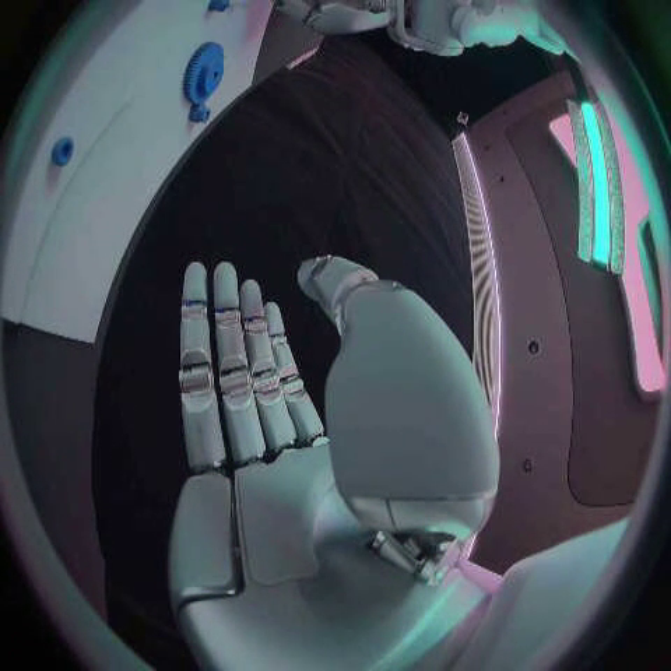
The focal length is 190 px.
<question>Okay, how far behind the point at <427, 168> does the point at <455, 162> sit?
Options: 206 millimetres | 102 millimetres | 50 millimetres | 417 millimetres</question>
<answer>417 millimetres</answer>
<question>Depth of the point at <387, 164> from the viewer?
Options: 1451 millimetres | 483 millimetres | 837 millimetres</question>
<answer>837 millimetres</answer>
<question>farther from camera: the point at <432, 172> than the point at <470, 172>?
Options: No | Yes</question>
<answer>No</answer>
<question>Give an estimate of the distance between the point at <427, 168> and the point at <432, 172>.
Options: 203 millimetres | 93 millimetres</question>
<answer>93 millimetres</answer>
